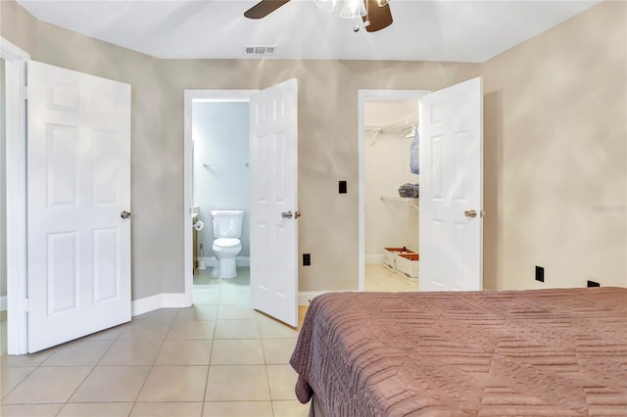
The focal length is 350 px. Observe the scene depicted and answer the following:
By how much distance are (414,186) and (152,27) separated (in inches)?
123

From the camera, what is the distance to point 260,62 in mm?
3283

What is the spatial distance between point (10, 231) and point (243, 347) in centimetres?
177

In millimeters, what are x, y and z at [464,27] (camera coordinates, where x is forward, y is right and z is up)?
(2668, 1160, 1385)

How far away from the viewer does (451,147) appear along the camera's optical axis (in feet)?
9.93

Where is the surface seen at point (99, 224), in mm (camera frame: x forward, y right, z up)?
(2746, -1688, -127)

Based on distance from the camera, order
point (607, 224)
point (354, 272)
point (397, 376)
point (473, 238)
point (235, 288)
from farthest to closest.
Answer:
point (235, 288)
point (354, 272)
point (473, 238)
point (607, 224)
point (397, 376)

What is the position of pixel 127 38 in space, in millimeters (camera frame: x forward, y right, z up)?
(2822, -1505, 1378)

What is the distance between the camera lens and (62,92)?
252 cm

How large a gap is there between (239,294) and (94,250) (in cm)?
151

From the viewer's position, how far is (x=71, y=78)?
2572 millimetres

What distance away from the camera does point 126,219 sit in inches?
115

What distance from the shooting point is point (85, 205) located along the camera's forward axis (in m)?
2.66

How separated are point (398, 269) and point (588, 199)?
248 centimetres

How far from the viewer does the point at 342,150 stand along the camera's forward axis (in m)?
3.36

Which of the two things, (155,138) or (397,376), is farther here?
(155,138)

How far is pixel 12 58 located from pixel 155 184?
130 centimetres

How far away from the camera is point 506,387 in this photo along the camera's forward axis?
2.48ft

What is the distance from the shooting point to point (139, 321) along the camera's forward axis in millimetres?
2963

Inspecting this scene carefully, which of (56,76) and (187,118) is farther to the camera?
(187,118)

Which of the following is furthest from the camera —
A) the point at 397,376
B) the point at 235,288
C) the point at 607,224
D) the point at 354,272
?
the point at 235,288

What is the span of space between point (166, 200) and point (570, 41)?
3484 millimetres

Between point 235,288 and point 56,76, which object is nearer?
point 56,76
